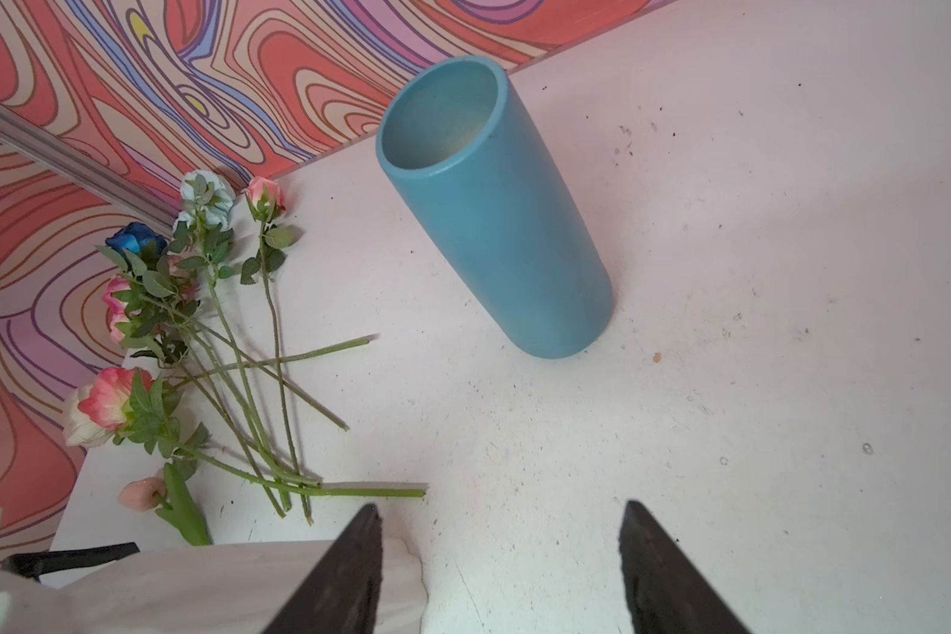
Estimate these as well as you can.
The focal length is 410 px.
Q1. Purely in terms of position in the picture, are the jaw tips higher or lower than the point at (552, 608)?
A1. higher

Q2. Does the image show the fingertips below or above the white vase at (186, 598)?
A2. above

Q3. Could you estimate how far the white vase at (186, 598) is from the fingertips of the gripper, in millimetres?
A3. approximately 184 mm

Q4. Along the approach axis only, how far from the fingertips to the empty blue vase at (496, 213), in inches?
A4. approximately 5.3 in

